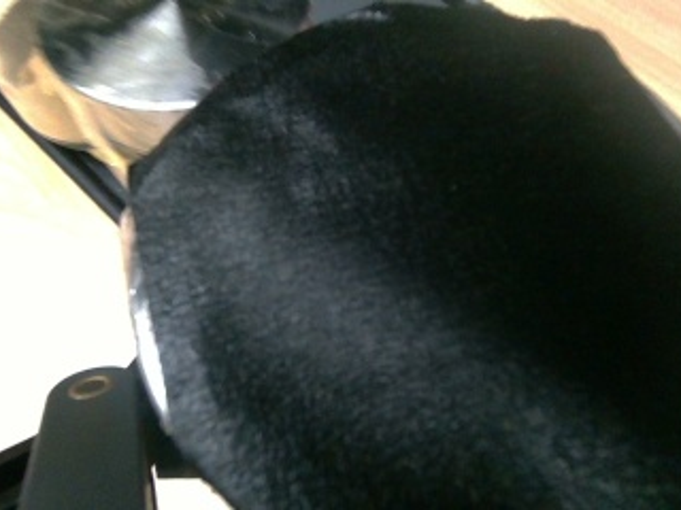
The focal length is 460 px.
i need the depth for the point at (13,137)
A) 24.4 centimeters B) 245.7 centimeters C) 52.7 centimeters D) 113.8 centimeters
A)
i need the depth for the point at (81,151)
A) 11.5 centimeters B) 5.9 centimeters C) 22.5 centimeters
C)
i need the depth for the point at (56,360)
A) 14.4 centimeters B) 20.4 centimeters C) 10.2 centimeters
B)
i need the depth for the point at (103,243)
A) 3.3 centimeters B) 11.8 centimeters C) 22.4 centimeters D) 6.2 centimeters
C)
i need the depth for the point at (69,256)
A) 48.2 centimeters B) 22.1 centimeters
B)
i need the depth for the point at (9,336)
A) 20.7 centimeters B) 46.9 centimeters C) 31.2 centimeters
A)
